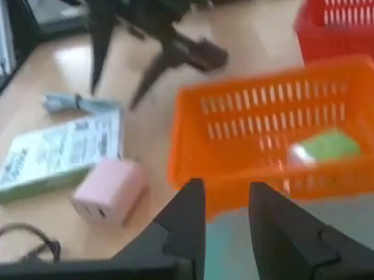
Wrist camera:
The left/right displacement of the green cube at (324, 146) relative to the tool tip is 70 mm right.
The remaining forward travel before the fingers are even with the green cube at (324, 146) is 120 mm.
